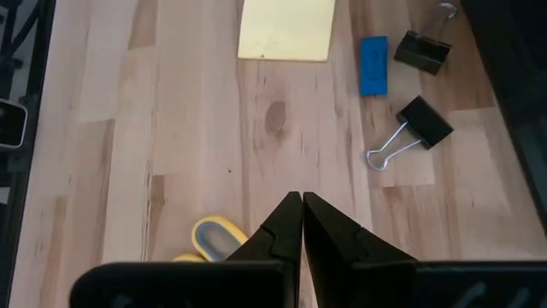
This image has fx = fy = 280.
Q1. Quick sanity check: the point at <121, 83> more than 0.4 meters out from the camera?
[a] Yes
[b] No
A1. b

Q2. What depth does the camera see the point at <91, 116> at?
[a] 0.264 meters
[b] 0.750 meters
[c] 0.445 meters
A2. a

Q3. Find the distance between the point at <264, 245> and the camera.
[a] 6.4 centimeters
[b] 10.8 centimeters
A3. a

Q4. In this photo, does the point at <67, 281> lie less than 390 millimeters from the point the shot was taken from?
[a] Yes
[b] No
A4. a

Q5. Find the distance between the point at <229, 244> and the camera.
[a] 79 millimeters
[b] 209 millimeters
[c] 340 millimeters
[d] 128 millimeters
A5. b

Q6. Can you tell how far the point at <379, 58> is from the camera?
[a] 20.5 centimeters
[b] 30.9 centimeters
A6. a

